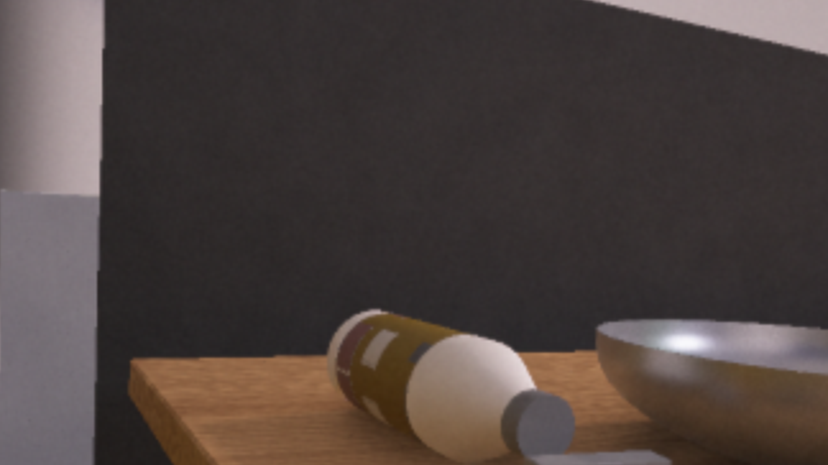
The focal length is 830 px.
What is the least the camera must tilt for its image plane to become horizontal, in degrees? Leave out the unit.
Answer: 90
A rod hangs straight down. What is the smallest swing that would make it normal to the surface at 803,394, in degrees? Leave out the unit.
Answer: 82
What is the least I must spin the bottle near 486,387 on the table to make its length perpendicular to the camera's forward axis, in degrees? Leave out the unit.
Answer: 64
